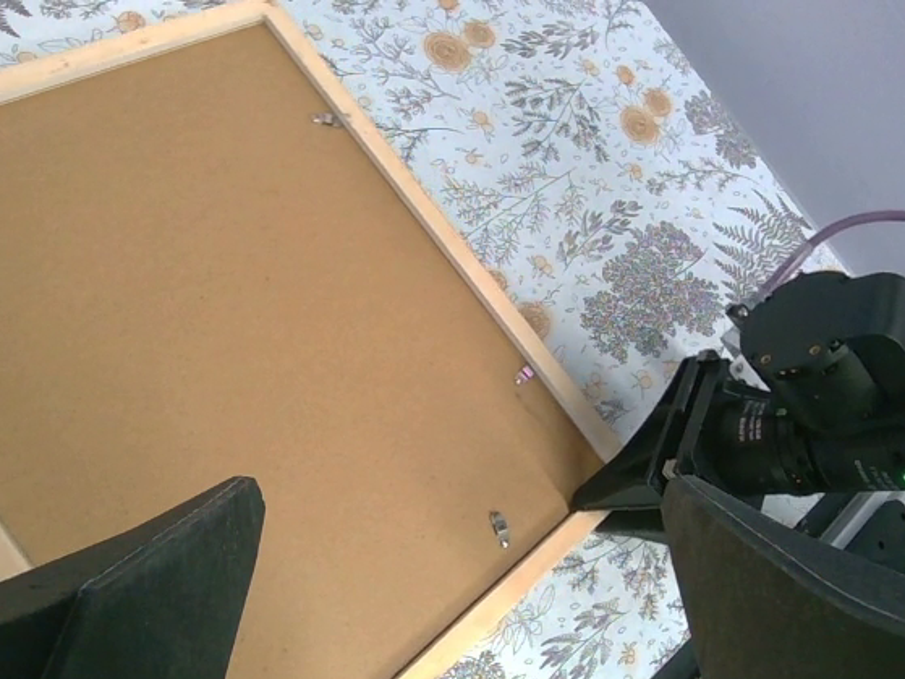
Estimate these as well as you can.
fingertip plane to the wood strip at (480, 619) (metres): 0.08
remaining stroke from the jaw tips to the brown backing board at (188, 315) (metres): 0.22
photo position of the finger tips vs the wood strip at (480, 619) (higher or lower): higher
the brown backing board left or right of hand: left
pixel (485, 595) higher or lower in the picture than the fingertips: lower
